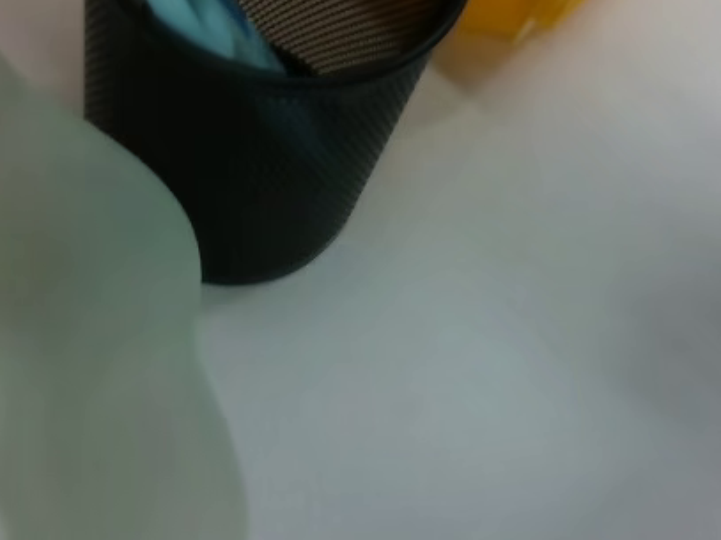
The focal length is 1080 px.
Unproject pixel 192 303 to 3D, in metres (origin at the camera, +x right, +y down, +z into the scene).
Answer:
(-0.036, 0.007, 0.231)

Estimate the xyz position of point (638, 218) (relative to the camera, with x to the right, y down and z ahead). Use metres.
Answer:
(0.087, -0.016, 0.342)

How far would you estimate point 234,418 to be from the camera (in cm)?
28.5

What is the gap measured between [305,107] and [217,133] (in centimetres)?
2.3

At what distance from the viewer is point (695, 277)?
338 mm

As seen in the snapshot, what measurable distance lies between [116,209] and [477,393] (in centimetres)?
11.7

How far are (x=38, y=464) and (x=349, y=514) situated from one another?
8.0 cm

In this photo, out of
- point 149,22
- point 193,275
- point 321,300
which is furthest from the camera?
point 321,300

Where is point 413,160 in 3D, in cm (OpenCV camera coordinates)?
(1.6, -3.4, 33.2)

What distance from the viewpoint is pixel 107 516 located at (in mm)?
236

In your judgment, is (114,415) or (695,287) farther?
(695,287)

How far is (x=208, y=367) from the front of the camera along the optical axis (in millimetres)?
289

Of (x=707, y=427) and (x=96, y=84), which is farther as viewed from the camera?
(x=707, y=427)

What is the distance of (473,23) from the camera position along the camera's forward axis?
13.09 inches

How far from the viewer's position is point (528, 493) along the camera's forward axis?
29.6 centimetres

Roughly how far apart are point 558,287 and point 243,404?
10.3 centimetres

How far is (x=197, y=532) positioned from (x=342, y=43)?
13.2cm

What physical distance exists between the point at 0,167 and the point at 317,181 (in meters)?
0.07

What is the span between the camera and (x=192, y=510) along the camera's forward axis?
0.22 metres

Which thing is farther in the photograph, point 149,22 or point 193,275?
point 193,275

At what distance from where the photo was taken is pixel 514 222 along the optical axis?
1.086ft

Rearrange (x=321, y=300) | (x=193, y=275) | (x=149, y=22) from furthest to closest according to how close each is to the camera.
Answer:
(x=321, y=300) > (x=193, y=275) > (x=149, y=22)

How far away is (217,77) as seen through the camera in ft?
0.69
